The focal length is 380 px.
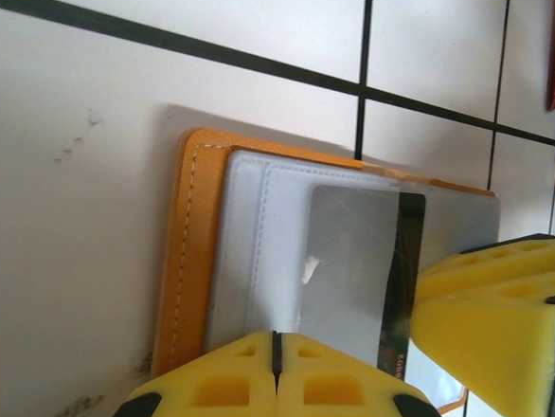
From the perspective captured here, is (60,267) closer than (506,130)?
Yes

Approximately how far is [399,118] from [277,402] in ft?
0.348

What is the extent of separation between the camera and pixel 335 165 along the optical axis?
0.107 meters

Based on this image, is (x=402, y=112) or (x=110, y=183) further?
(x=402, y=112)

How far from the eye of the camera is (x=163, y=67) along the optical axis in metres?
0.081

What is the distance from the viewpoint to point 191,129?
0.274ft

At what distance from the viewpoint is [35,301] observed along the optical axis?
0.229ft

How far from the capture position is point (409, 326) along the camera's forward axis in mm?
132

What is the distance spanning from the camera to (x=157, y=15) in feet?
0.259

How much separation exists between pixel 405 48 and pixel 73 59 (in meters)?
0.108

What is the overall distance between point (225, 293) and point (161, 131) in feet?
0.128

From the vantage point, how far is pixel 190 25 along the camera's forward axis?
83 millimetres

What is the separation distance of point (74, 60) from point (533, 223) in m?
0.254

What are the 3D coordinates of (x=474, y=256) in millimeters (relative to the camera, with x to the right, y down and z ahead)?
(76, 19, 145)

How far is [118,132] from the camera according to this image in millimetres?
76

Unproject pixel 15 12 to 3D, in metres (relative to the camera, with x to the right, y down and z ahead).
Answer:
(-0.045, -0.034, 0.064)

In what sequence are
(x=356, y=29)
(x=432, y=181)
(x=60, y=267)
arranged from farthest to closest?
(x=432, y=181)
(x=356, y=29)
(x=60, y=267)

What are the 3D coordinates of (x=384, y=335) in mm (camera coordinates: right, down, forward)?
(35, 42, 124)

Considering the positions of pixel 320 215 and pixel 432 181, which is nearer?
pixel 320 215

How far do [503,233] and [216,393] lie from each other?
0.189 meters

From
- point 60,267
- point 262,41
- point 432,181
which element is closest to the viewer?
point 60,267

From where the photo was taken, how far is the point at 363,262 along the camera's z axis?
11.4 centimetres

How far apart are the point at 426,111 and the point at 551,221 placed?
17.0cm
